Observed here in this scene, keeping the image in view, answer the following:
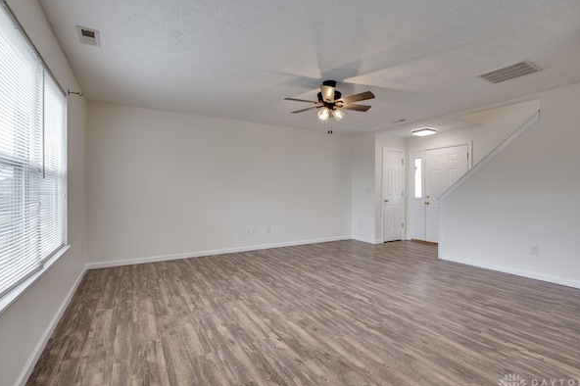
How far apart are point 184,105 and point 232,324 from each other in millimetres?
3500

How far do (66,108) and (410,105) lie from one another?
458 cm

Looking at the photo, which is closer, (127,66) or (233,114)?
(127,66)

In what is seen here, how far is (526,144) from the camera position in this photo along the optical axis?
13.3 ft

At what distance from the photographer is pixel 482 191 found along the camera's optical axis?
460cm

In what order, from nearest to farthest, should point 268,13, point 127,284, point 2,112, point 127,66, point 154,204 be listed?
point 2,112 < point 268,13 < point 127,66 < point 127,284 < point 154,204

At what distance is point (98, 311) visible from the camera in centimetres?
297

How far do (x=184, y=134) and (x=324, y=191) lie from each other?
3.35 metres

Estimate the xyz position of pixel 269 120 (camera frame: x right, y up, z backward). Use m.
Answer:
(-0.40, 1.43, -5.63)

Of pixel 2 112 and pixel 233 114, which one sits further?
pixel 233 114

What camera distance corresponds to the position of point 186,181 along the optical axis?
5151 millimetres

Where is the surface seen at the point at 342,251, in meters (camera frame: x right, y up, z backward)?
(1.07, -1.18, -5.78)

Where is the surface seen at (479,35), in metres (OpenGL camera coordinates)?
(1.68, 1.39, -2.49)

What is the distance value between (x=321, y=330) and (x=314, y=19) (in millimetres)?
2646

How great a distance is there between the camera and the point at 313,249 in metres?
5.97

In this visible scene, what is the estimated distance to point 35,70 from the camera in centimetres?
221

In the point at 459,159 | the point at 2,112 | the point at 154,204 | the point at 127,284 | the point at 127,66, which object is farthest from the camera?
the point at 459,159

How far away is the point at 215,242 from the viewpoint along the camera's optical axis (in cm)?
543

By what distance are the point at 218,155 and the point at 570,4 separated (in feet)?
16.0

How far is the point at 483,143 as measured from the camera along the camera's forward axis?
5.70m

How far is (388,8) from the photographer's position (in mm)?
2127

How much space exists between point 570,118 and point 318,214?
450 centimetres

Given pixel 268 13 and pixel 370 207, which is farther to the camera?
pixel 370 207
